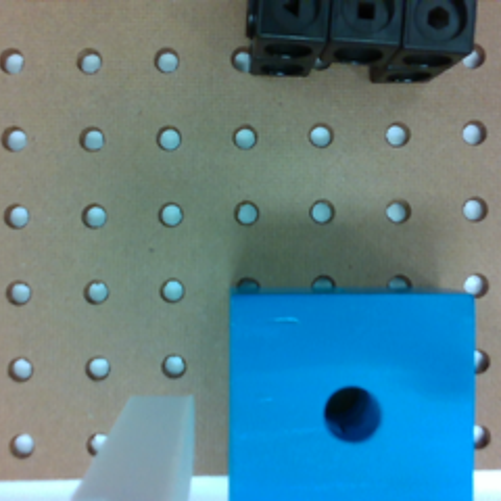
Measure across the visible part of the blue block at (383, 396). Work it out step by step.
Actual size ≈ 6.9 cm
Edges: (230, 396), (472, 396)
Size in the image = 472 - 230 = 242 px
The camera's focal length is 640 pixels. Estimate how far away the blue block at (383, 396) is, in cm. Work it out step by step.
Depth = focal length * actual size / size in the image = 640 * 6.9 / 242 = 18.2 cm
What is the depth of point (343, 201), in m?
0.213
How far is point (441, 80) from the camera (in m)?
0.213
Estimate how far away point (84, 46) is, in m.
0.211
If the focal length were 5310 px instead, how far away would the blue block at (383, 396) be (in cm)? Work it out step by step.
Depth = focal length * actual size / size in the image = 5310 * 6.9 / 242 = 151.4 cm
